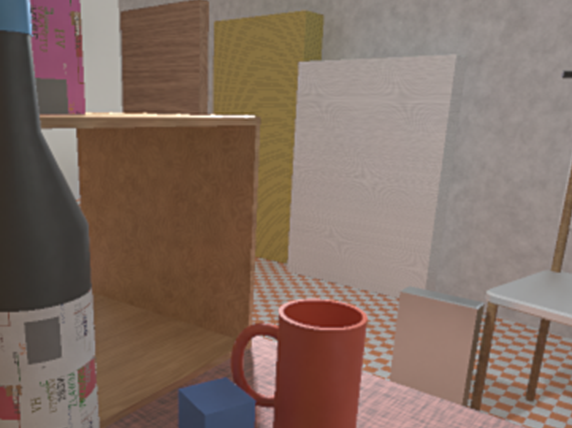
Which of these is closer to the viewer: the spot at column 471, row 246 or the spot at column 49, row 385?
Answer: spot at column 49, row 385
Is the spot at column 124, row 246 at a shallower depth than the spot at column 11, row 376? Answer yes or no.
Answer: no
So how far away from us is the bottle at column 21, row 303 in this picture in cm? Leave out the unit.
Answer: 25.8
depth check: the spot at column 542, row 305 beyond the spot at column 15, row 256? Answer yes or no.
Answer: yes
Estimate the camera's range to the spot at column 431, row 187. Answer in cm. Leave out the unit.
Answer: 280.4
